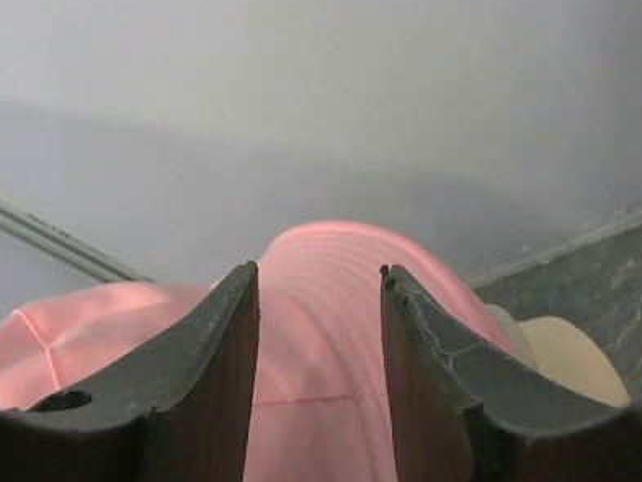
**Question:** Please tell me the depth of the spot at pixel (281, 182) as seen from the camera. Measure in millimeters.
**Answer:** Seen from the camera, the spot at pixel (281, 182) lies at a depth of 748 mm.

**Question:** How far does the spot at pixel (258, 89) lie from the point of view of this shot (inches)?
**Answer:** Relative to the camera, the spot at pixel (258, 89) sits at a depth of 25.1 in.

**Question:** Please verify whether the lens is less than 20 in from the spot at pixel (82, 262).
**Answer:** no

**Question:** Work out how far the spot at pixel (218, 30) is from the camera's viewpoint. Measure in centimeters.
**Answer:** The distance from the camera to the spot at pixel (218, 30) is 59.0 cm.

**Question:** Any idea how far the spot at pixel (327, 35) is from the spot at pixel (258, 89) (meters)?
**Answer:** A string stretched from the spot at pixel (327, 35) to the spot at pixel (258, 89) would measure 0.103 m.

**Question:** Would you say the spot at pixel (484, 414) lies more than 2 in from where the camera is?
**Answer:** yes

